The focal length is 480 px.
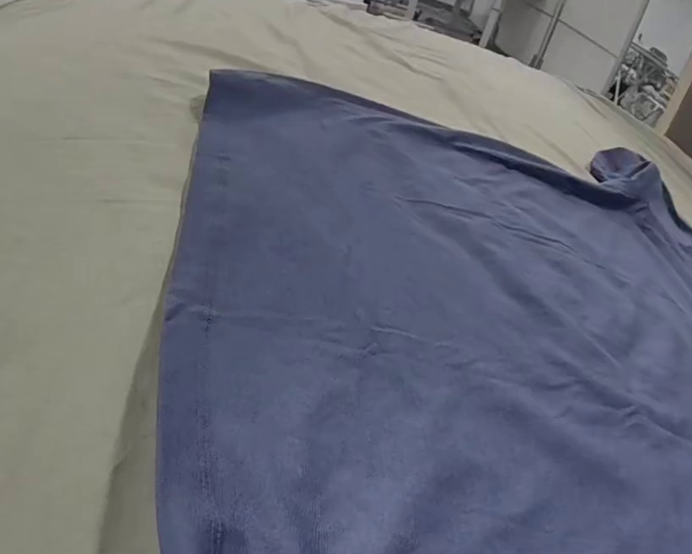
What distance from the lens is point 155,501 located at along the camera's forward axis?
139 mm

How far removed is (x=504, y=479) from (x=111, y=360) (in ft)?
0.577

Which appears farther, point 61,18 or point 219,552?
point 61,18

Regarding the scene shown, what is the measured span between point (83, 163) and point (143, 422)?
201 millimetres

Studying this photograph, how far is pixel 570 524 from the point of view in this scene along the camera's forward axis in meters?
0.188

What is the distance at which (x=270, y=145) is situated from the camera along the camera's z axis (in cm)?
34.5

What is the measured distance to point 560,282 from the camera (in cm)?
33.2

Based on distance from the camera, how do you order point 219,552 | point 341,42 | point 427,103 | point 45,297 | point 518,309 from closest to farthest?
point 219,552 → point 45,297 → point 518,309 → point 427,103 → point 341,42

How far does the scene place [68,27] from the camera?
1.790ft

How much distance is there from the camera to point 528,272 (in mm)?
323

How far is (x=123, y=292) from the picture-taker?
204mm

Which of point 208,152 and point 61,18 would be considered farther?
point 61,18

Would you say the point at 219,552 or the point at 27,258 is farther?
the point at 27,258

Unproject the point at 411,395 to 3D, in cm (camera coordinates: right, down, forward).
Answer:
(3.0, 5.1, 20.9)

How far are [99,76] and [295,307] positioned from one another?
0.341m

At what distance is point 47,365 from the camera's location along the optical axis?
0.539ft

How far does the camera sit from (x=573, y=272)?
13.84 inches

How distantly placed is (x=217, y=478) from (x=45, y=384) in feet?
0.264

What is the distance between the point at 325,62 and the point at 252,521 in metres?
0.534

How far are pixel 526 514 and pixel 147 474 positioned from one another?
158mm

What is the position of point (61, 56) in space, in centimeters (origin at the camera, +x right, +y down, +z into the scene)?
(-28.0, -26.6, 44.0)

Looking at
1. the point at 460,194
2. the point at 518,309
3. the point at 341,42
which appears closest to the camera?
the point at 518,309

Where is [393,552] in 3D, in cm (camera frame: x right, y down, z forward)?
(2.2, 9.5, 15.2)
